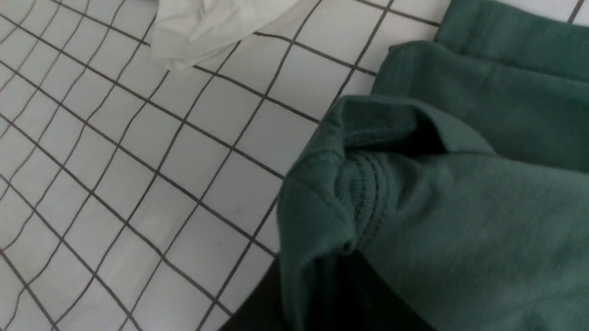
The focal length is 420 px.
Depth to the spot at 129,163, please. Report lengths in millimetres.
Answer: Its depth is about 330 millimetres.
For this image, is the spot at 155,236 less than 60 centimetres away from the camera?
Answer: Yes.
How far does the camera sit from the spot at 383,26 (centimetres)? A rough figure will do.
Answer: About 26 centimetres from the camera.
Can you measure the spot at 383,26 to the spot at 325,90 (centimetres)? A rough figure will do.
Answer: Estimated: 5 centimetres.
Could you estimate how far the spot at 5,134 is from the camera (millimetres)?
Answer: Looks like 435 millimetres.
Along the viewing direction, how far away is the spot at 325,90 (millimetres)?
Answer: The spot at 325,90 sits about 266 millimetres away.
